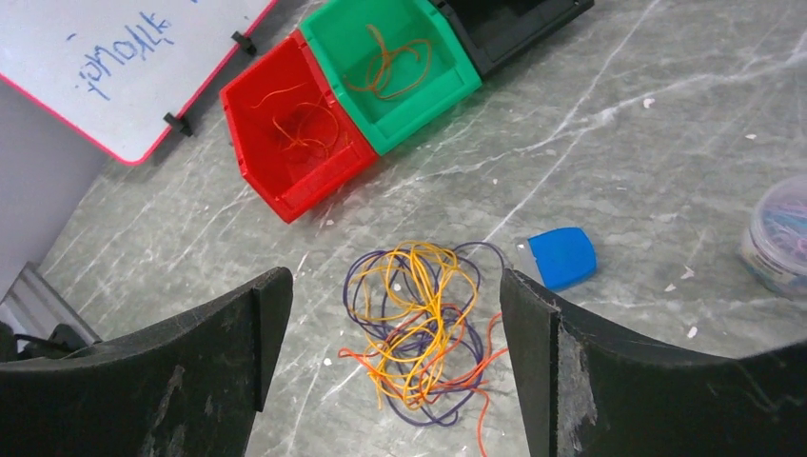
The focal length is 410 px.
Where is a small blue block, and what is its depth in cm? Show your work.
Position in the image: (561, 248)
Endpoints: (537, 267), (593, 247)
Apparent span = √((593 - 537)² + (267 - 247)²) = 59 px
Actual span ≈ 4.2 cm
Distance from the camera = focal length · actual span / apparent span = 410 · 4.2 / 59 = 29.2 cm
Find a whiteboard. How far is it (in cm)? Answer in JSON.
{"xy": [113, 61], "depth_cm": 56.0}
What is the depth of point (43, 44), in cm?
53.8
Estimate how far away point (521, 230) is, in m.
0.350
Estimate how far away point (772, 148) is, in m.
0.294
